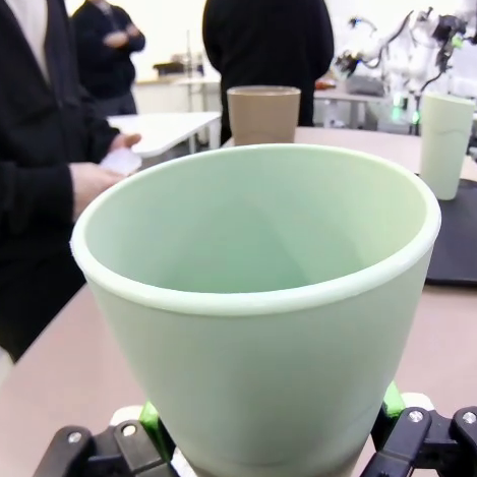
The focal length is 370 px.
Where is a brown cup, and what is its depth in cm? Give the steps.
Pixel: (264, 113)
Edge pixels: (228, 116), (298, 113)
Size in pixels = sqrt((298 - 228)^2 + (116 - 113)^2) = 70 px
Actual size ≈ 8.1 cm
Depth = focal length * actual size / size in pixels = 370 * 8.1 / 70 = 42.8 cm
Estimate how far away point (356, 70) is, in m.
2.139
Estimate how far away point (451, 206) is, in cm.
50.1
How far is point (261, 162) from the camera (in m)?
0.110
